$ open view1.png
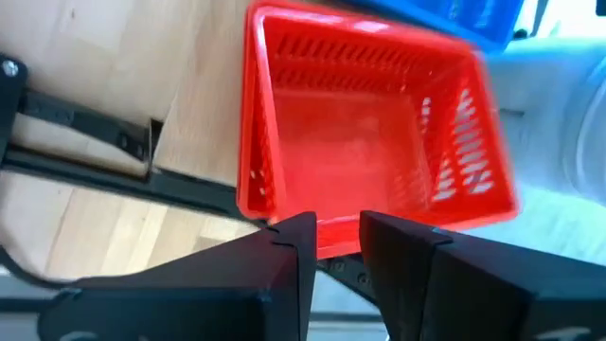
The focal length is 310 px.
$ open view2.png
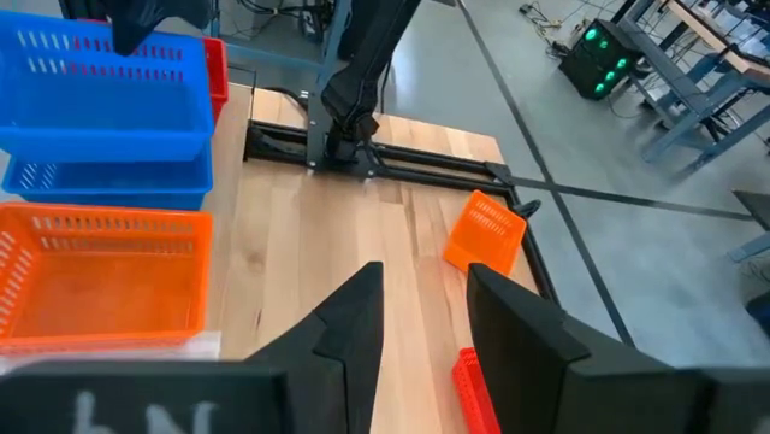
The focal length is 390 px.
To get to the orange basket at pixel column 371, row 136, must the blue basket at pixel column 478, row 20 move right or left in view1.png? Left.
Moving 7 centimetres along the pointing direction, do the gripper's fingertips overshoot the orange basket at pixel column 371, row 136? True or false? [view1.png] False.
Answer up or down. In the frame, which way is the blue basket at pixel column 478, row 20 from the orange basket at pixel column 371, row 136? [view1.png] Up.
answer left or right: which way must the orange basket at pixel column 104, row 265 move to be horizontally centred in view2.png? Right.
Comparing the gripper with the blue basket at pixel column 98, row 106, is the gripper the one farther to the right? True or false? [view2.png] True.
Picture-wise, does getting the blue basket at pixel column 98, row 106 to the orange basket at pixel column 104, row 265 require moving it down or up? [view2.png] Down.
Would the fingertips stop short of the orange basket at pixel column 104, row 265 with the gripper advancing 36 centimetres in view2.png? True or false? False.
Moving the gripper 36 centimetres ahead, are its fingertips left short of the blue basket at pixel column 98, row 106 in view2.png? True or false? False.
